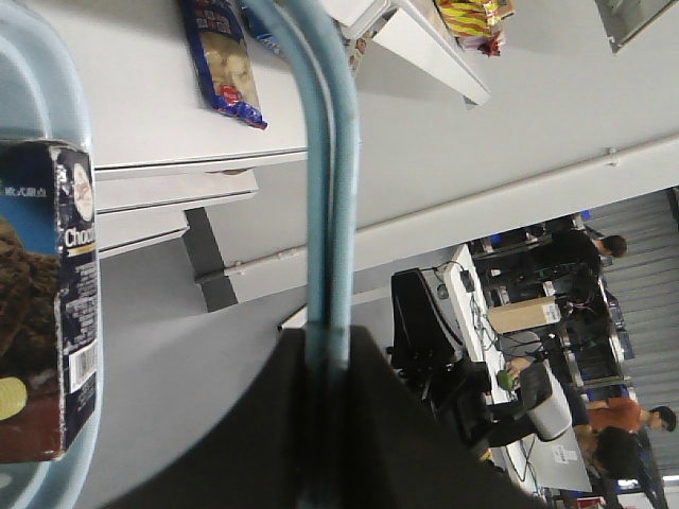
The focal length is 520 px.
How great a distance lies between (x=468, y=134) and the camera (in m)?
1.286

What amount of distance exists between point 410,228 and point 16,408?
121.4cm

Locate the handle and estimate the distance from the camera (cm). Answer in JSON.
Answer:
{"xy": [319, 159], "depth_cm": 9.9}

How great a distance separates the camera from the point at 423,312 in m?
0.424

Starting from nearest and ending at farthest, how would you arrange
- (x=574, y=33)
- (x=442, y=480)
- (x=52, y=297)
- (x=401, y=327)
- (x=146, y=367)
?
(x=442, y=480) < (x=52, y=297) < (x=401, y=327) < (x=574, y=33) < (x=146, y=367)

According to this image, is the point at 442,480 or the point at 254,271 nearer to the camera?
the point at 442,480

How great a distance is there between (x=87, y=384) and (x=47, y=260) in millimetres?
62

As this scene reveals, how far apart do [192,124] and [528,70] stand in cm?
87.5

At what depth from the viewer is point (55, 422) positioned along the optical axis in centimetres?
21.3

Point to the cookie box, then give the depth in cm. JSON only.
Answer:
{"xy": [48, 308], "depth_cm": 21.0}

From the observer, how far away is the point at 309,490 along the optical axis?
0.090 meters

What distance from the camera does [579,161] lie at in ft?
4.025

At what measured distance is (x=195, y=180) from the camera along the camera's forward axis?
1096 mm

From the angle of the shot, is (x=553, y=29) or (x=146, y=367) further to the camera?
(x=146, y=367)

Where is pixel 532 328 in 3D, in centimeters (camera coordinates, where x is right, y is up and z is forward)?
(78.3, -38.0, 206.5)

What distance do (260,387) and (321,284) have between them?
0.078 feet

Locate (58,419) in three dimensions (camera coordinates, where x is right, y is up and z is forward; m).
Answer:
(-0.111, -0.076, 0.213)

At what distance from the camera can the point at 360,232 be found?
1.411 metres

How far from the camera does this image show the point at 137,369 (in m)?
1.347
